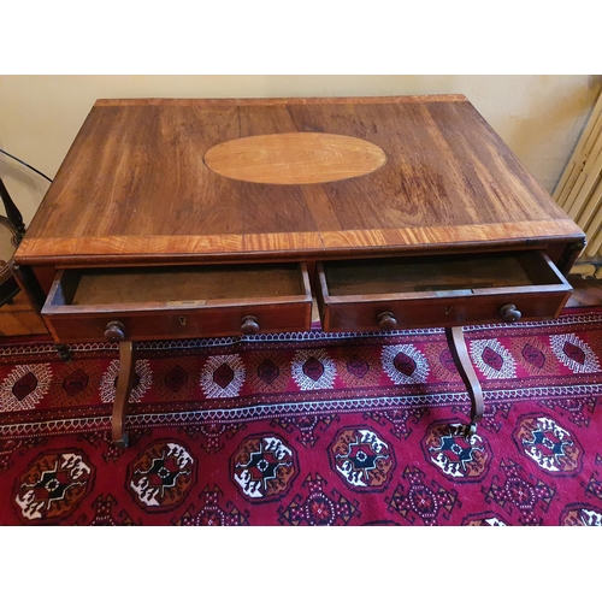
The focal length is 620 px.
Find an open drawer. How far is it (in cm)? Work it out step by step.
Position in the image: (177, 302)
Edge pixels: (42, 310), (310, 295)
Apparent span = sqrt((310 - 42)**2 + (310 - 295)**2) = 268 px
Real span ~ 42.0 cm
Depth = focal length * real span / apparent span = 620 * 42.0 / 268 = 97.2 cm
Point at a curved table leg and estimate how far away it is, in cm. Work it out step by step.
Position in the image: (466, 375)
Edge pixels: (454, 326), (476, 431)
Apparent span = sqrt((476 - 454)**2 + (431 - 326)**2) = 107 px
Real span ~ 22.8 cm
Depth = focal length * real span / apparent span = 620 * 22.8 / 107 = 132.1 cm
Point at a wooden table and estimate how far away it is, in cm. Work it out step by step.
Position in the image: (289, 225)
Edge pixels: (29, 230), (573, 225)
Apparent span = sqrt((573 - 29)**2 + (230 - 225)**2) = 544 px
Real span ~ 91.1 cm
Depth = focal length * real span / apparent span = 620 * 91.1 / 544 = 103.8 cm
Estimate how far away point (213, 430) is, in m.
1.29
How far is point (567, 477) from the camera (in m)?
1.24
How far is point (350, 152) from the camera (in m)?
1.15
